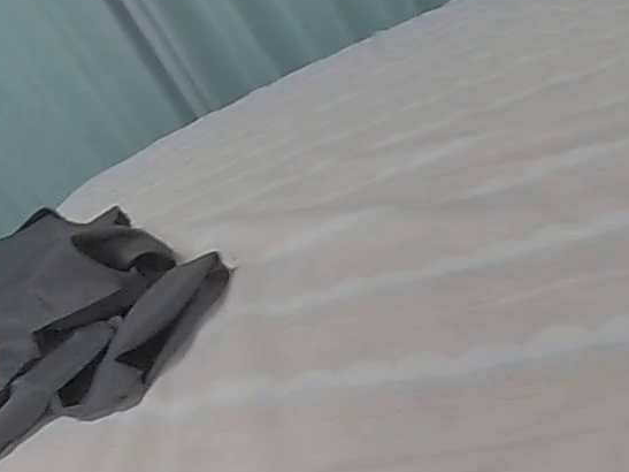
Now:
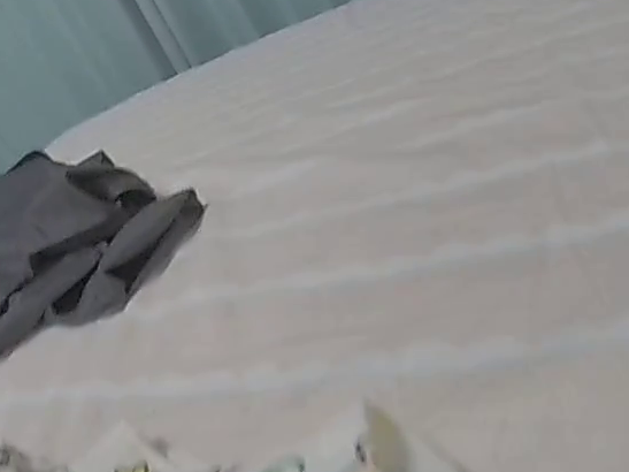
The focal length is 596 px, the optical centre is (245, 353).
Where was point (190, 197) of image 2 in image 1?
[214, 261]
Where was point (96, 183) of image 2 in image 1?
[105, 248]
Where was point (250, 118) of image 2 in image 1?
[277, 163]
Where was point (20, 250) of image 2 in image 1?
[24, 325]
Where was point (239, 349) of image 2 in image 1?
[282, 469]
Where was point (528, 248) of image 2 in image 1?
out of view
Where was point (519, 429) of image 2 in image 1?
out of view
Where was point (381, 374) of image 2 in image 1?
out of view
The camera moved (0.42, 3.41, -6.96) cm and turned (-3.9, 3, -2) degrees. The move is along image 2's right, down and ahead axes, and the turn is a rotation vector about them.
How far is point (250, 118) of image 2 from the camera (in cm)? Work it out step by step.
Match in image 1: (277, 163)
Lens distortion: too large to triangulate
Depth by eye ≈ 69.2 cm
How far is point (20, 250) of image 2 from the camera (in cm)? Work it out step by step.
Match in image 1: (24, 325)
Lens distortion: too large to triangulate
Depth by eye ≈ 53.3 cm
